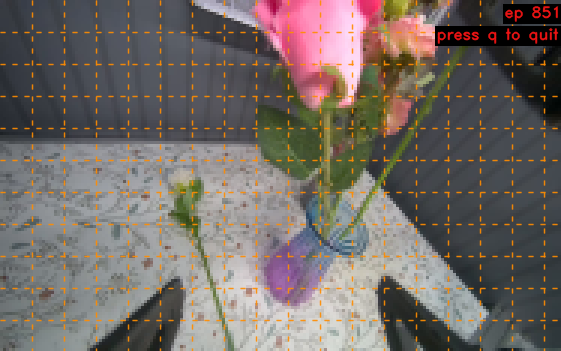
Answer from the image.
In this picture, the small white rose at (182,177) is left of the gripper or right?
My answer: left.
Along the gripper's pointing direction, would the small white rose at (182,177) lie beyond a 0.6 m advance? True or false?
false
